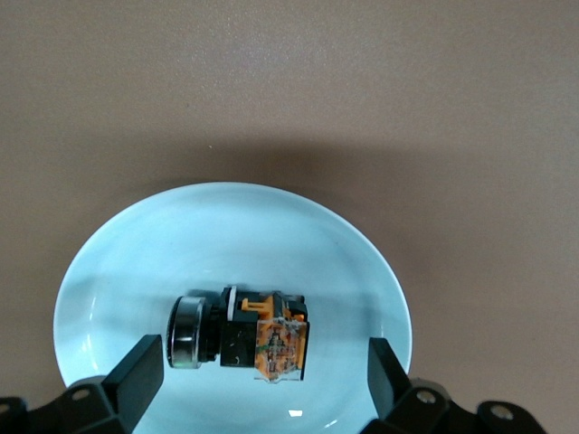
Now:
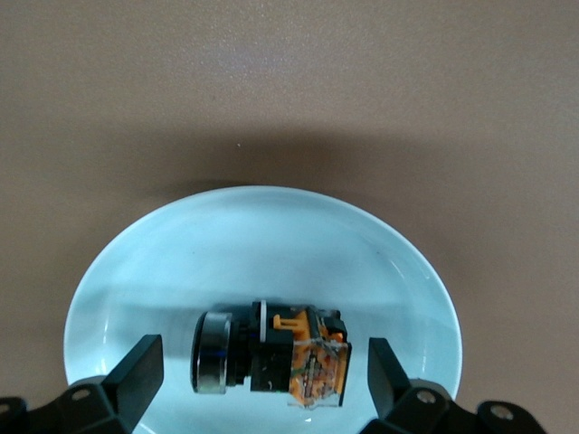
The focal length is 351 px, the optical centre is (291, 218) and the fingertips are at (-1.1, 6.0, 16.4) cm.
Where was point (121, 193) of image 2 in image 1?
[106, 189]
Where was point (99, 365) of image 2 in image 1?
[86, 345]
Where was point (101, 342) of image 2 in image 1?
[88, 326]
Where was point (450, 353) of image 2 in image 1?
[400, 334]
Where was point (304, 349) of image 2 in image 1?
[267, 327]
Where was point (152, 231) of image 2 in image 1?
[132, 223]
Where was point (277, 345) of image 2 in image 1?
[242, 323]
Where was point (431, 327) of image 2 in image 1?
[385, 313]
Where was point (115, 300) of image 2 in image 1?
[100, 288]
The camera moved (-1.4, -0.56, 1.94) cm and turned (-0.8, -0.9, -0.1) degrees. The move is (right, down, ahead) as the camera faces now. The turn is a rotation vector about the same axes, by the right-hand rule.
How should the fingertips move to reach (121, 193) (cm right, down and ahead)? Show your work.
Same point in image 1: (106, 189)
Lens distortion: small
Without the rotation = (106, 189) rotated by (0.8, 0.9, 0.1) degrees = (113, 184)
Shift in y = 184 − 193 = -9 px, too small to triangulate
Depth ≈ 15.7 cm
Right of the camera = (x − centre x) × depth / focal length = (121 − 291) × 15.7 / 351 = -7.6 cm
Down from the camera = (y − centre y) × depth / focal length = (193 − 218) × 15.7 / 351 = -1.1 cm
Offset = (right, down, depth) − fingertips = (-7.6, -1.1, 15.7) − (-1.1, 6.0, 16.4) = (-6.5, -7.1, -0.7) cm
Would closing now pinch that exact spot? no
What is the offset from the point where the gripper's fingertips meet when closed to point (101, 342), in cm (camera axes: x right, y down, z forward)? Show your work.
Same point in image 1: (88, 326)
Lens distortion: small
Without the rotation = (88, 326) rotated by (0.8, 0.9, 0.1) degrees = (96, 319)
Shift in y = 319 − 342 = -23 px
Pixels from centre = 319 − 218 = 101 px
Depth = (focal length × move down − pixels from centre × move ahead) / shift = (351 × (-0.56) − 101 × 1.94) / (-23) = (-196.56 − 195.94) / (-23) = -392.5 / (-23) = 17.1 cm
Right of the camera ≈ -9.4 cm
Down from the camera ≈ 6.1 cm
Offset = (right, down, depth) − fingertips = (-9.4, 6.1, 17.1) − (-1.1, 6.0, 16.4) = (-8.3, 0.1, 0.7) cm
Would closing now pinch that exact spot? no
